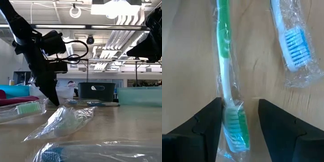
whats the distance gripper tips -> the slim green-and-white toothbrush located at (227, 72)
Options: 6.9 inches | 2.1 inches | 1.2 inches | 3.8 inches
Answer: 1.2 inches
